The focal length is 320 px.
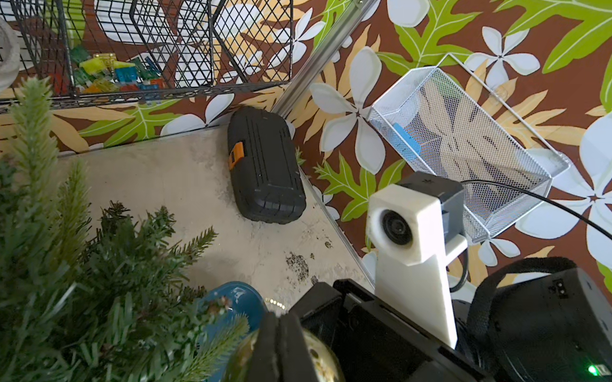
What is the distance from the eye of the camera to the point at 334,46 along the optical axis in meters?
0.69

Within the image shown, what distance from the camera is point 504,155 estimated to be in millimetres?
586

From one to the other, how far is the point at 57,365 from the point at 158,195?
0.46 metres

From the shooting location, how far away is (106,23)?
0.34 m

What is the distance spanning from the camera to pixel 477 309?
0.728 feet

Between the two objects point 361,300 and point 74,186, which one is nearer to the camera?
point 74,186

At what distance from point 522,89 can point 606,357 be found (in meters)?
0.47

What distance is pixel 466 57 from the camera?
1.884 ft

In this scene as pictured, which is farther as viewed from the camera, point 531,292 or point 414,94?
point 414,94

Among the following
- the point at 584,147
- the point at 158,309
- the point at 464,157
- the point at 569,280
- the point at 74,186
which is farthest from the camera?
the point at 464,157

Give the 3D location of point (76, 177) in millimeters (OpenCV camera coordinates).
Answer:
(-128, -7, 166)

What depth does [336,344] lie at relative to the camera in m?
0.22

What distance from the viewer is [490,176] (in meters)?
0.61

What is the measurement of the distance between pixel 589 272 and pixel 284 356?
670 mm

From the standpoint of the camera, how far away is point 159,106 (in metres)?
0.54

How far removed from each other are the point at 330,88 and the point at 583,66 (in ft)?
1.48

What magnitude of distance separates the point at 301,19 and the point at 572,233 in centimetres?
57.3

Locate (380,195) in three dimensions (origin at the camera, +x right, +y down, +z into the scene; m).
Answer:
(0.039, 0.001, 0.175)

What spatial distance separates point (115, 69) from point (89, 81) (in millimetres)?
28

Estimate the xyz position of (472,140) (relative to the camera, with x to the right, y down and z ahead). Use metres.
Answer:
(0.304, -0.092, 0.609)

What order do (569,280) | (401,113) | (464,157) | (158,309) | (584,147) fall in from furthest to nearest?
(401,113) > (464,157) > (584,147) > (569,280) > (158,309)

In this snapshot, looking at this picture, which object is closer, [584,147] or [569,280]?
[569,280]

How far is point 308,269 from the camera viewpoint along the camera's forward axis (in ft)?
2.20
